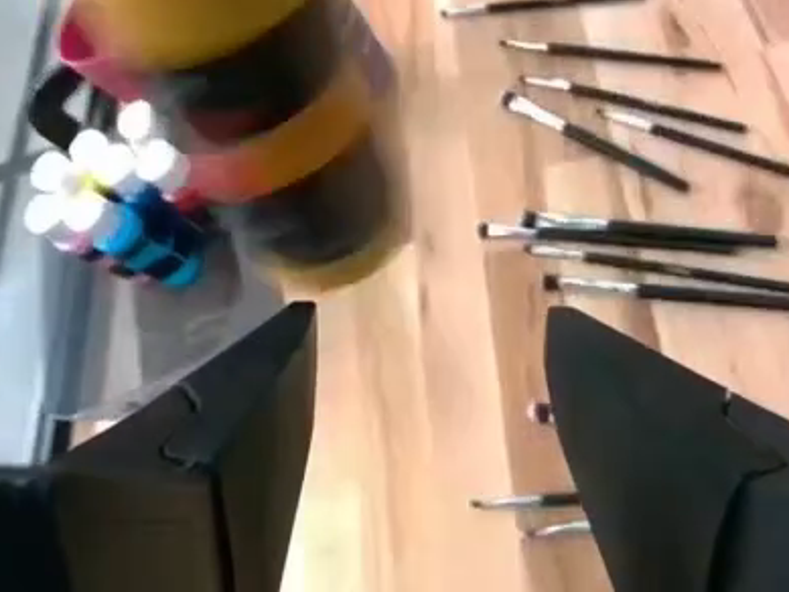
What's the forward offset of the red cup from the fingertips along the tool axis in meters? Return JSON.
Answer: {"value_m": 0.343}
left or right to line up w/ the red cup? Return JSON.
Answer: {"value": "left"}
